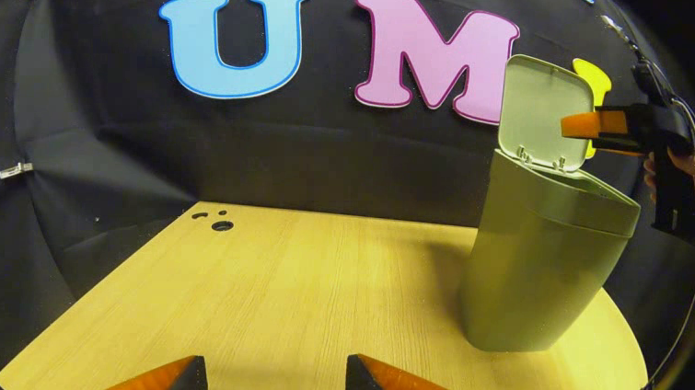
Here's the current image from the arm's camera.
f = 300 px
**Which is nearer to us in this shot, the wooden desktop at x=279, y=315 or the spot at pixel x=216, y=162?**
the wooden desktop at x=279, y=315

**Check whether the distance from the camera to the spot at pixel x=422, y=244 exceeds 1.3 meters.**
no

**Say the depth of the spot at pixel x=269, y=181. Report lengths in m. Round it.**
0.70 meters

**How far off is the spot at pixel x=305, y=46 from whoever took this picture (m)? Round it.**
0.53 meters

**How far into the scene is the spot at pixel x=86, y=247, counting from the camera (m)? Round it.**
0.57 meters

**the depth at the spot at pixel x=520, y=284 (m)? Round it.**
0.31 meters

